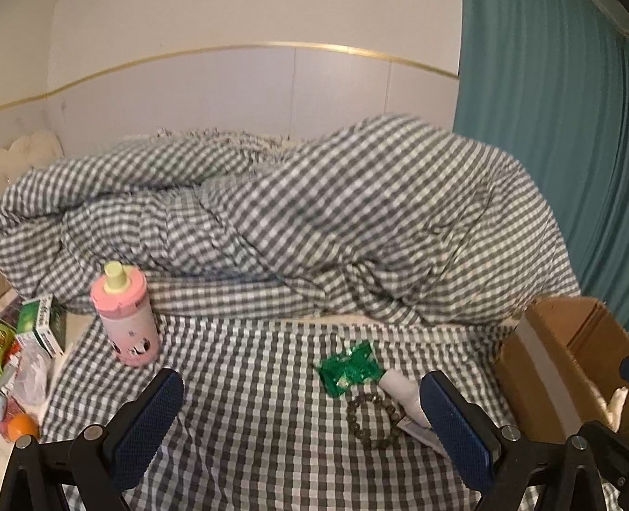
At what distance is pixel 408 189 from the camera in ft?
1.291

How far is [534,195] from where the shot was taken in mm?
481

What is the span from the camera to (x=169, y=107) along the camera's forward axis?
3.350ft

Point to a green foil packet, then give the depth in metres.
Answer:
(349, 366), 0.357 metres

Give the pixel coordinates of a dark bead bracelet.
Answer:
(370, 420)

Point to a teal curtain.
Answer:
(569, 133)

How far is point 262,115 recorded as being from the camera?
1082 millimetres

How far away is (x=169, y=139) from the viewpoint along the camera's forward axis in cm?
48.5

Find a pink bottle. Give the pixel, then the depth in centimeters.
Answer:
(127, 316), 30.3 centimeters

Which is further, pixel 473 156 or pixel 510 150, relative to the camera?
pixel 510 150

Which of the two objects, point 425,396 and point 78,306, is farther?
point 78,306

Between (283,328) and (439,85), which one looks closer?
(283,328)

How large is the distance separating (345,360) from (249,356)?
0.137 meters

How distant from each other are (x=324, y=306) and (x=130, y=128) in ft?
4.031

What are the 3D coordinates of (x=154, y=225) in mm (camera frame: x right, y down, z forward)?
(-245, -52, 396)

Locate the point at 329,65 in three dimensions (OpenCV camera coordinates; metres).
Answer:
(0.071, -0.776, 0.988)

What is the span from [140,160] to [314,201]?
1.009 ft

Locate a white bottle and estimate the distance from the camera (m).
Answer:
(401, 387), 0.331 m

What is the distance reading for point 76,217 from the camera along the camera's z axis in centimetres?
37.8

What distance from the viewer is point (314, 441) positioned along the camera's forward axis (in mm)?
283

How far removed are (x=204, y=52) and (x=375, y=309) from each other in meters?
1.186

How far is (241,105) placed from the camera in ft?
3.461

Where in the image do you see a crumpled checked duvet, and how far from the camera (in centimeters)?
(287, 212), 38.3 centimeters
